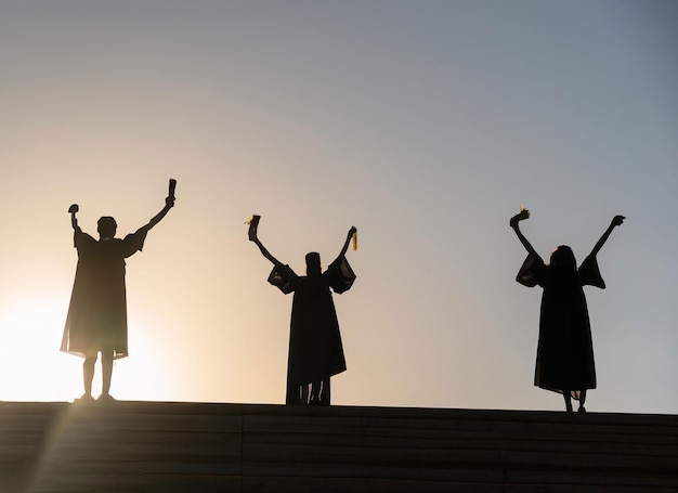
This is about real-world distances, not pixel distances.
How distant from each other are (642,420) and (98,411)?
15.8ft

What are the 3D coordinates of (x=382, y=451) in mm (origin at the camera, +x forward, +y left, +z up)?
(9453, -374, -1745)

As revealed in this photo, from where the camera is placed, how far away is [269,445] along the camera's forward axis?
936 centimetres

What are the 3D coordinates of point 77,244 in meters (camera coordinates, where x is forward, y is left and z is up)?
(11.95, 2.82, 0.02)

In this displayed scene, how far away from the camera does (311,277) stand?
13.0m

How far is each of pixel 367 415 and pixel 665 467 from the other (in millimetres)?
2624

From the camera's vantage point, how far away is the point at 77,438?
30.0 feet

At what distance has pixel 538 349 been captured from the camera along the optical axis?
41.2 feet

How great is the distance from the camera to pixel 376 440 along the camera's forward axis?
9547 mm

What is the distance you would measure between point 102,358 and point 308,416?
302cm

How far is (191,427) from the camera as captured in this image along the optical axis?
9.41 metres

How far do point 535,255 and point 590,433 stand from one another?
9.99 ft

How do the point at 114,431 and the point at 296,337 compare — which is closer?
the point at 114,431

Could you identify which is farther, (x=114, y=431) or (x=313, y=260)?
(x=313, y=260)

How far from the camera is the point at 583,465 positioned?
9.56 meters

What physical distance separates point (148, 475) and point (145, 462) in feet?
0.44

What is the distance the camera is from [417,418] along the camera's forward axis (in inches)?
381

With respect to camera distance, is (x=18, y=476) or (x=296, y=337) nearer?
(x=18, y=476)

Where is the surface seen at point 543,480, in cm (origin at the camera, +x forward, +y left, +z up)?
(940, -173, -198)

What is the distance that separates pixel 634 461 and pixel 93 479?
4595 mm

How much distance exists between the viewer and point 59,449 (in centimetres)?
906
